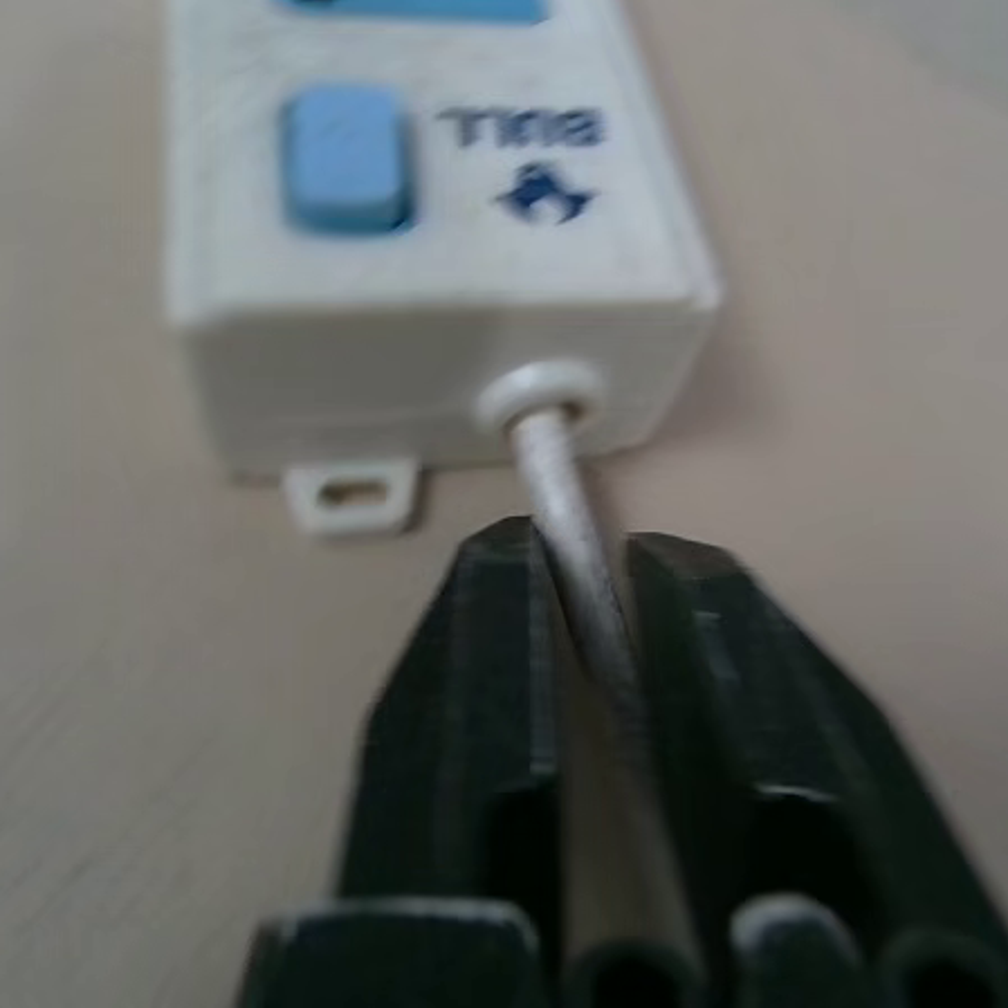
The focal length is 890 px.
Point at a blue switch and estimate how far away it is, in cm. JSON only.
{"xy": [346, 156], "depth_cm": 9.2}
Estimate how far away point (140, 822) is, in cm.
9.9
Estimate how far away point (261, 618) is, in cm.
11.2
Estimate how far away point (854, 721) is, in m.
0.070
